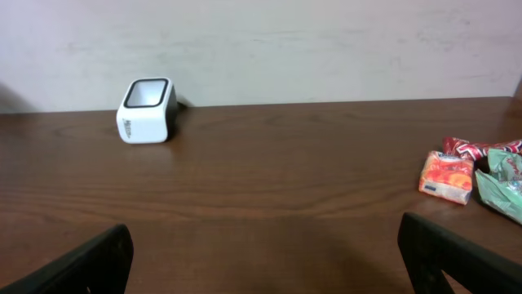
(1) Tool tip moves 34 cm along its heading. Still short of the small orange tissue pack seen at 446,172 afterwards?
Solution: No
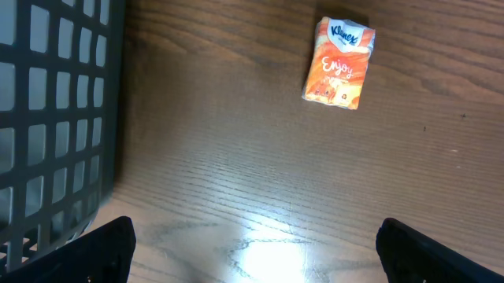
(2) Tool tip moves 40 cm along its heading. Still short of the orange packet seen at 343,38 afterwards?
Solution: No
